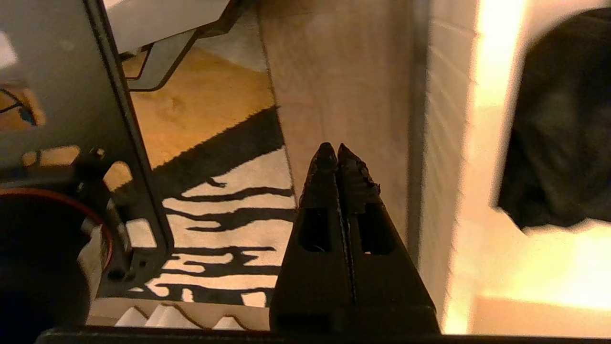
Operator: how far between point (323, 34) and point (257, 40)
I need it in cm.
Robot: about 12.1 cm
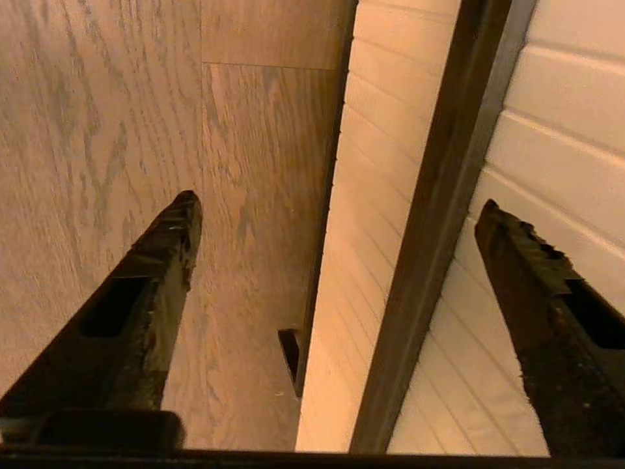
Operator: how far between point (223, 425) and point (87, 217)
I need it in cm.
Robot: about 40.2 cm
